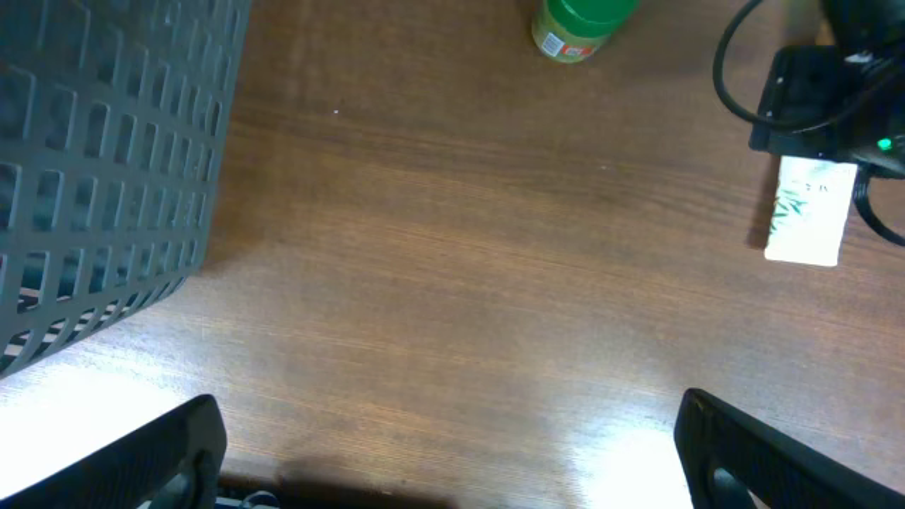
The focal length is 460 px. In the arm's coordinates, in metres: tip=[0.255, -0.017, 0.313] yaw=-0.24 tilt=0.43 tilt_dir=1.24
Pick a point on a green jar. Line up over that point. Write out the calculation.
Green jar: pixel (580, 27)
Spot straight below the gripper: (438, 283)
Error right in the image ≈ 0.106 m
Error up in the image ≈ 0.201 m
Image right, in the arm's axes = (cos(yaw), sin(yaw)) = (cos(-0.24), sin(-0.24)) = (0.971, -0.238)
Image up, in the arm's axes = (-sin(yaw), cos(yaw)) = (0.238, 0.971)
Move = error right · image right + error up · image up = 0.106 · (0.971, -0.238) + 0.201 · (0.238, 0.971) = (0.151, 0.170) m
Target = tip + move = (0.255, -0.017) + (0.151, 0.170) = (0.406, 0.153) m
Distance to move = √(0.151² + 0.170²) = 0.227 m
Lined up before moving (within 0.02 m)? 0.227 ≥ 0.02, so no
